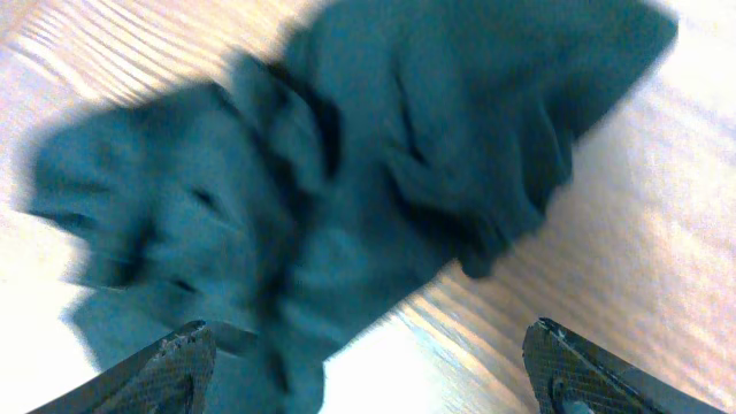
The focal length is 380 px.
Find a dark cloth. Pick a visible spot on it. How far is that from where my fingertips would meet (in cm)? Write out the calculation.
Where the fingertips would meet: pixel (366, 339), depth ≈ 9.5 cm
Dark cloth: pixel (271, 199), depth ≈ 18.5 cm
Forward = object depth − fingertip depth = 18.5 − 9.5 = 9.0 cm
Right of the fingertips ≈ -4.8 cm
Down from the fingertips ≈ -3.8 cm
Distance = √(forward² + right² + down²) = √(9.0² + (-4.8)² + (-3.8)²) = 10.9 cm
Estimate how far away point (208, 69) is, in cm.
26.5
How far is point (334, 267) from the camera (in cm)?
21.1
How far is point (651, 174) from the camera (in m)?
0.229
